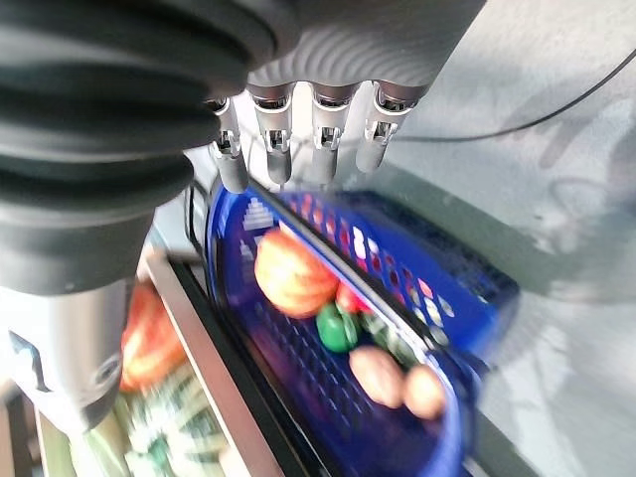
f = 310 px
[request] Depth estimate for the surface at (486, 260), please.
[reply] 55.5 cm
[request] Along the viewing direction, how far away is the surface at (273, 78)?
[reply] 10.5 cm
[request] How far from the camera would you say the surface at (143, 377) is?
[reply] 54.7 cm
[request] Straight-line distance, the surface at (127, 274) to the surface at (273, 78)?
[reply] 7.8 cm
[request] dist the surface at (486, 260) to the surface at (143, 377)?
[reply] 62.9 cm
[request] How much distance lies between the surface at (63, 279) and the surface at (109, 306), point to point?
[reply] 1.4 cm
